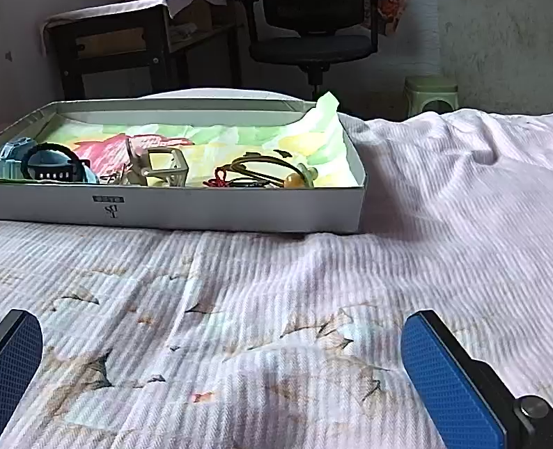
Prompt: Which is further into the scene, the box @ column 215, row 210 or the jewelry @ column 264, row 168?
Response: the jewelry

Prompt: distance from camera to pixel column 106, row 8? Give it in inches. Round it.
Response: approximately 38in

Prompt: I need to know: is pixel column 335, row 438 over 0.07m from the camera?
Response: yes

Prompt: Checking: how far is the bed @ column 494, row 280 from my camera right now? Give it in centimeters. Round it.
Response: approximately 26cm

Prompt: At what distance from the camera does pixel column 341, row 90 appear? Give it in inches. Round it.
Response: approximately 85in

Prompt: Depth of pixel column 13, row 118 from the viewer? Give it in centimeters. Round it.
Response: approximately 96cm

